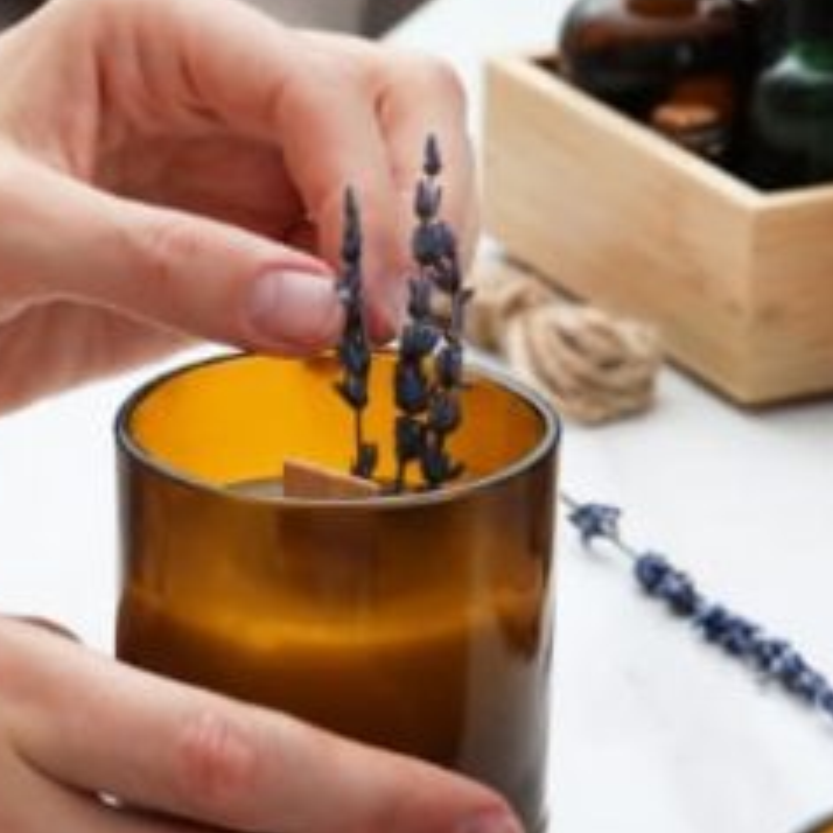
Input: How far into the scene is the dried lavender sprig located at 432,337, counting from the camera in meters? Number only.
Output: 0.929
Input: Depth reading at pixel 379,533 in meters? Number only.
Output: 0.897
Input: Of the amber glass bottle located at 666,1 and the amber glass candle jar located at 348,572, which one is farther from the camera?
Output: amber glass bottle
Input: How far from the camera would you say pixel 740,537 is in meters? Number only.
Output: 1.128
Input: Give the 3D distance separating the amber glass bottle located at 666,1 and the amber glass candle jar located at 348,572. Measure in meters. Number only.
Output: 0.373
